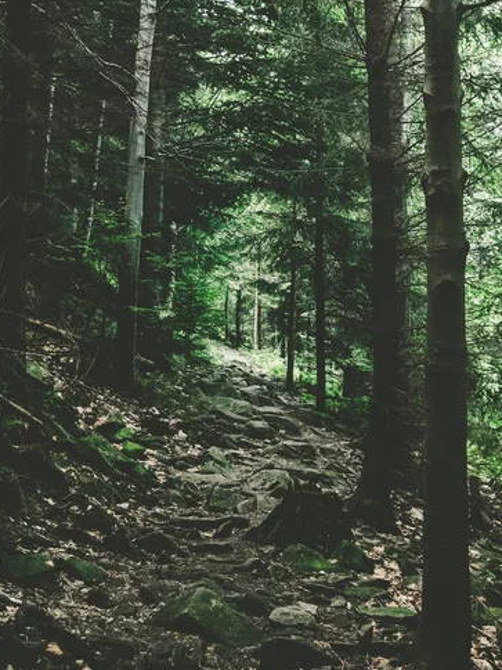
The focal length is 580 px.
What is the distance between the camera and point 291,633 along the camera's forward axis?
4.62 metres

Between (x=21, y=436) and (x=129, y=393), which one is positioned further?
(x=129, y=393)

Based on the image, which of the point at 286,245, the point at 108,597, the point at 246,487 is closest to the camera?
the point at 108,597

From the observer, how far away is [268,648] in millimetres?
4096

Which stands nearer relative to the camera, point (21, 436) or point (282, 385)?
point (21, 436)

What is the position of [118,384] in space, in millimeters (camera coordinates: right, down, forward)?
(-2618, 969, 11255)

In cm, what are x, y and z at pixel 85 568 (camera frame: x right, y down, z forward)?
(-148, 208, 502)

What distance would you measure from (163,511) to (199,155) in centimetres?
1053

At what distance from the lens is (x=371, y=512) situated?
26.2ft

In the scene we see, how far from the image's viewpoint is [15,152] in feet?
24.4

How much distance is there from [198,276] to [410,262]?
42.2 feet

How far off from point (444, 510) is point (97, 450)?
4.98 m

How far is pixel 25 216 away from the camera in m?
7.49

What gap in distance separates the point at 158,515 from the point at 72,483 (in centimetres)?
116

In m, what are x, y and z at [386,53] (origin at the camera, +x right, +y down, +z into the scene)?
(1.81, -3.76, 7.93)

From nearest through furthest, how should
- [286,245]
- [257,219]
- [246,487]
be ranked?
[246,487] < [286,245] < [257,219]

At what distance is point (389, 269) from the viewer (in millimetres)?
8110

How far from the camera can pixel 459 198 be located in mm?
4162

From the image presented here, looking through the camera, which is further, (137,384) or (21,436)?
(137,384)

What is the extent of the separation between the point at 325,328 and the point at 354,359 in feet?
4.89

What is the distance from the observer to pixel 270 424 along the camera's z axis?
13.7m

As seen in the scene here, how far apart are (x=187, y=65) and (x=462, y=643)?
500 inches

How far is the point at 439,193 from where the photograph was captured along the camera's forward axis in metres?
4.17
